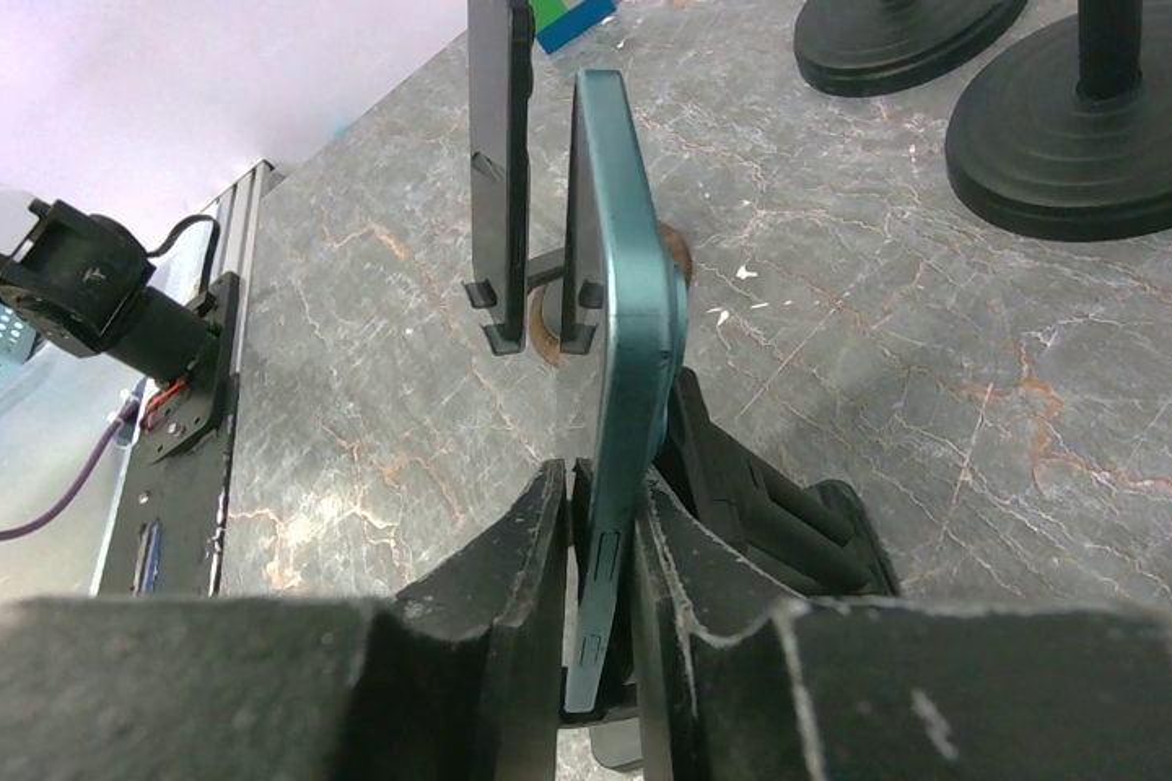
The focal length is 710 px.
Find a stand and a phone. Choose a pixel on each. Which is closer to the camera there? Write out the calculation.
Stand: at (879, 47), depth ≈ 33.9 cm
Phone: at (625, 280), depth ≈ 8.8 cm
Compare the depths: 8.8 < 33.9
Closer: phone
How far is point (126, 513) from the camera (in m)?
0.513
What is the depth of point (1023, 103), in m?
0.275
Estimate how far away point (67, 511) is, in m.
0.568
